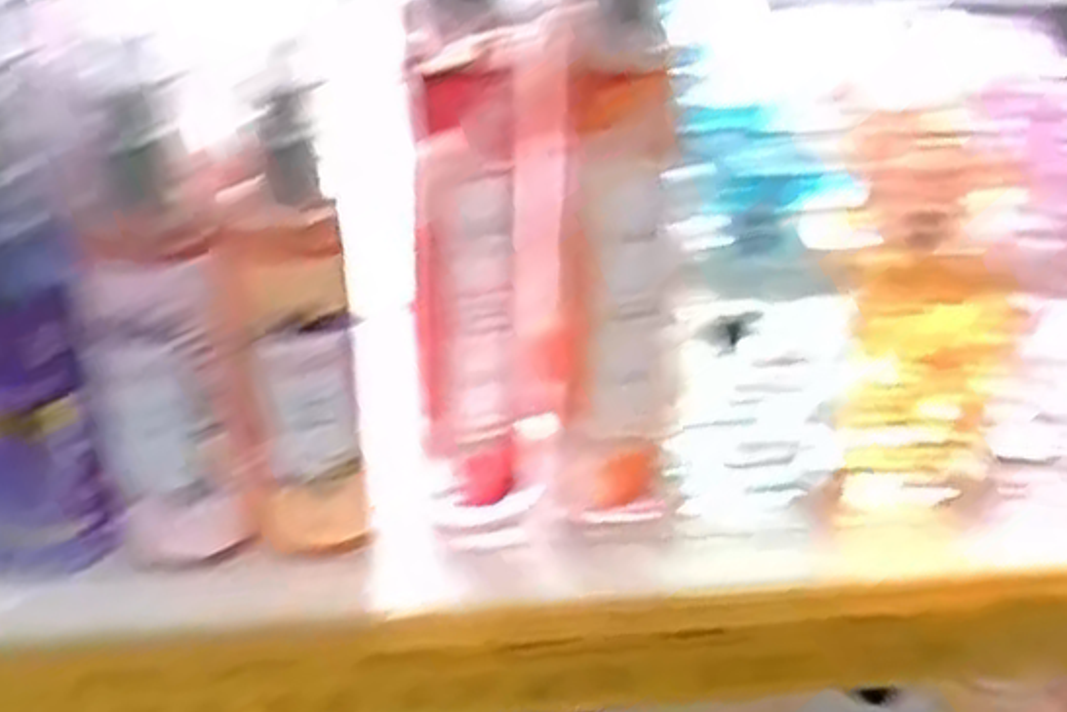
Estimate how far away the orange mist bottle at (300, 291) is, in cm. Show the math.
Edge pixels: (268, 91), (331, 552)
Physical span ~ 13.2 cm
Span in the image = sqrt((331 - 268)**2 + (552 - 91)**2) = 465 px
Focal length ~ 1340 px
Depth = focal length * physical span / span in the image = 1340 * 13.2 / 465 = 38.0 cm
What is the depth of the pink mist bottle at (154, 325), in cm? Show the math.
Edge pixels: (116, 89), (193, 564)
Physical span ~ 13.3 cm
Span in the image = sqrt((193 - 116)**2 + (564 - 89)**2) = 481 px
Depth = focal length * physical span / span in the image = 1340 * 13.3 / 481 = 37.1 cm
